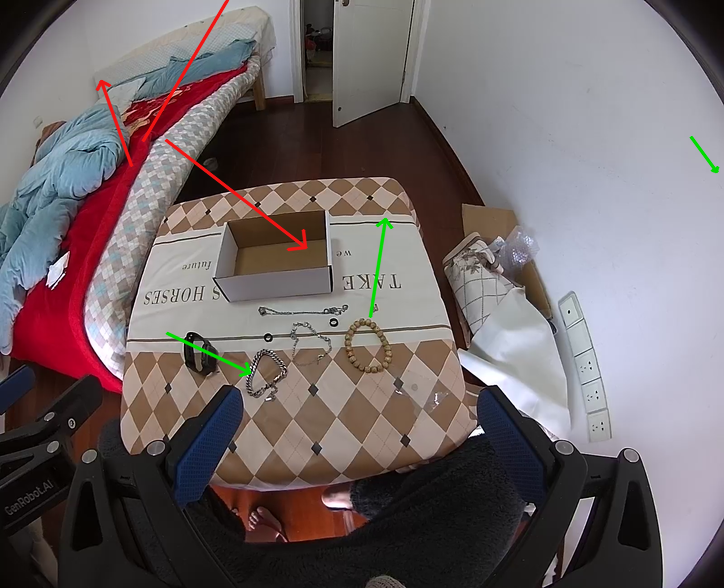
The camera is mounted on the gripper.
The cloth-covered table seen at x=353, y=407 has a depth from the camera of 36.9 cm.
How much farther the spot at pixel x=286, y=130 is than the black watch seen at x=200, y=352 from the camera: 113.6 cm.
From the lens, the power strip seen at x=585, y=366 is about 59.1 cm away.
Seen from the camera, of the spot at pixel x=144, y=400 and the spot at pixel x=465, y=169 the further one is the spot at pixel x=465, y=169.
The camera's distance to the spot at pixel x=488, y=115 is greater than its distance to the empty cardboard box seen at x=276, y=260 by 45.0 cm.
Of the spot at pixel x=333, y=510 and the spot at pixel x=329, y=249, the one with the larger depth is the spot at pixel x=333, y=510.
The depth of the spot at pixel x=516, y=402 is 62.3 cm.
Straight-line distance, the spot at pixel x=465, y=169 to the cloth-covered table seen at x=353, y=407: 135.8 cm.
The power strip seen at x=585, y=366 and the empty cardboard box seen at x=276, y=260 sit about 83.8 cm from each other.
